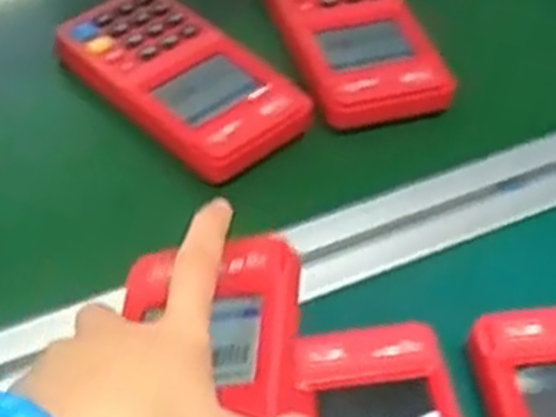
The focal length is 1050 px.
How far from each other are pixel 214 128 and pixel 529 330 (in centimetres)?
18.2

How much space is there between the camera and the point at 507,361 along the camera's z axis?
1.457 feet

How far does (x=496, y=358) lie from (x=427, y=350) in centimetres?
3.0

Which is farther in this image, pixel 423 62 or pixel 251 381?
pixel 423 62

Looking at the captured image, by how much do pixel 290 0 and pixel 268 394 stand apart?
28.6 centimetres

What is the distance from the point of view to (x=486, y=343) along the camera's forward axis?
0.448m

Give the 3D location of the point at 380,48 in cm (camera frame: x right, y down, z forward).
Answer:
(5.5, -8.6, 57.1)

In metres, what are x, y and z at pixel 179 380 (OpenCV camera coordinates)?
(-0.031, 0.054, 0.327)

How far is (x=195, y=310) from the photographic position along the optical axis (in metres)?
0.359

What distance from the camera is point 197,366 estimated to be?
34.0cm

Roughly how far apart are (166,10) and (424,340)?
249 millimetres

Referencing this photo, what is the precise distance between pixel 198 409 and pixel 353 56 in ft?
0.945

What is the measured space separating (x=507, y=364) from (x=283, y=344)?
12.1 cm

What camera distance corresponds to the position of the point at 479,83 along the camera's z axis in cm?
67.2

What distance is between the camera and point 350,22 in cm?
58.4

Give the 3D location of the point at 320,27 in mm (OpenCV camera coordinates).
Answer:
(23, -98, 577)

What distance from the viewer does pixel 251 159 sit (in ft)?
1.731

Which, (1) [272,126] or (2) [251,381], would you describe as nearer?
(2) [251,381]

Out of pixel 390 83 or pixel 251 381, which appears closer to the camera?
pixel 251 381

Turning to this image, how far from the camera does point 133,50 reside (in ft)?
1.847

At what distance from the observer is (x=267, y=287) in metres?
0.391
